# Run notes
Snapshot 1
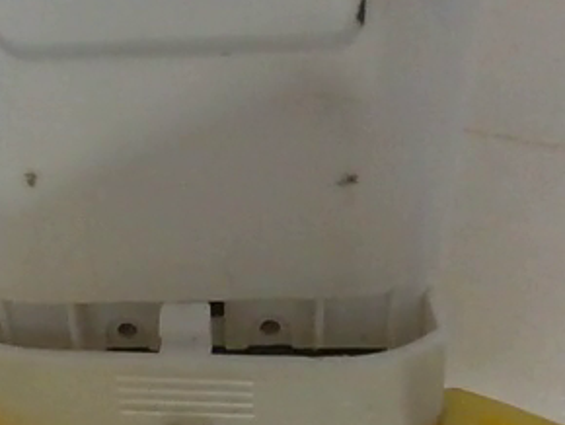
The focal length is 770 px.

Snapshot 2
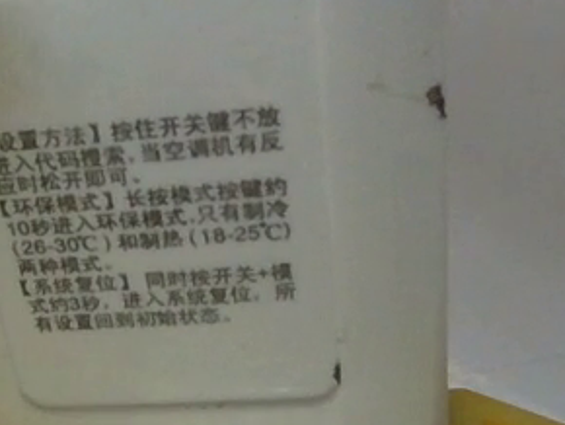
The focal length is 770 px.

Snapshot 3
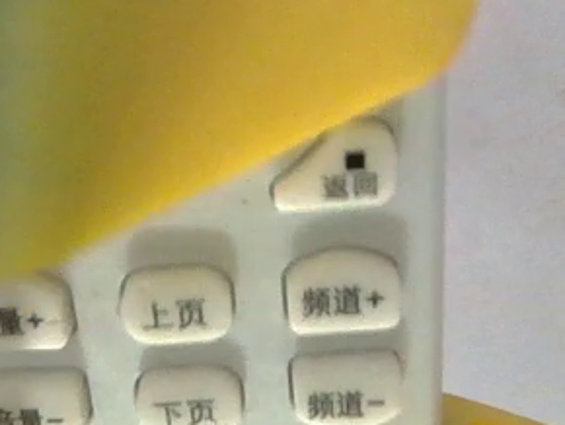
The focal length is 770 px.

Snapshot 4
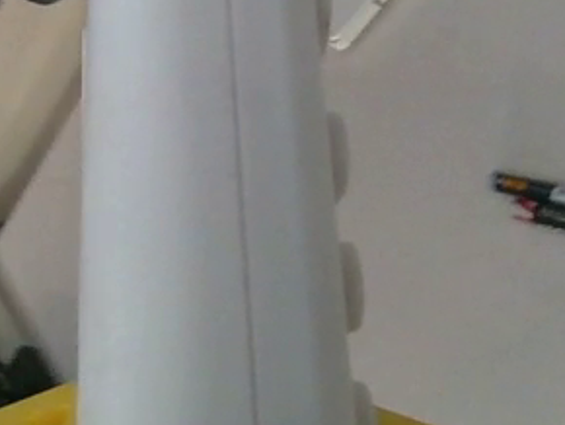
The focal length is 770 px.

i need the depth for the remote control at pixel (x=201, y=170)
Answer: 5.9 centimetres.
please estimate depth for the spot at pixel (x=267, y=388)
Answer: 5.5 centimetres.
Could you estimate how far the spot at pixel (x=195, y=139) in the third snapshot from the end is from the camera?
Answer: 6.3 centimetres.
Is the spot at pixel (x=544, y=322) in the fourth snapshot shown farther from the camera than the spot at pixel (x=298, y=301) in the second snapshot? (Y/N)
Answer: Y.
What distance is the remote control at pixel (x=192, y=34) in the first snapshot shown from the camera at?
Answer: 6.4 centimetres.
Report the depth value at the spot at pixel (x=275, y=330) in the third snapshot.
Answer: 6.8 centimetres.
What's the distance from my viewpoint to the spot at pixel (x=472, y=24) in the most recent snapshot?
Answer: 41.2 centimetres.
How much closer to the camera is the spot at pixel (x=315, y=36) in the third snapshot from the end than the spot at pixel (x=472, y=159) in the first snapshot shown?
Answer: 2.8 centimetres.
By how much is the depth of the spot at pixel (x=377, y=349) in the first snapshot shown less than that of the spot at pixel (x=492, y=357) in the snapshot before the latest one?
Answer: 14.3 centimetres.
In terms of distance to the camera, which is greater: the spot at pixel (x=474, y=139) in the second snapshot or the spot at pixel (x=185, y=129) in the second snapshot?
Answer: The spot at pixel (x=474, y=139) in the second snapshot.
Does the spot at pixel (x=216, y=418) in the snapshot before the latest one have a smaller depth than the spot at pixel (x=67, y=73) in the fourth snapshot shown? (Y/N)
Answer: Y.
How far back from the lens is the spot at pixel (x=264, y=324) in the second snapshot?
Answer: 7.0 centimetres.
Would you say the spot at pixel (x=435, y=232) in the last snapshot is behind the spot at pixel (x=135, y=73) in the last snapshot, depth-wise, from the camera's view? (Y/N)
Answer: Y.
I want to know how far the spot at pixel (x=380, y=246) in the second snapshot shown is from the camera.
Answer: 6.8 centimetres.
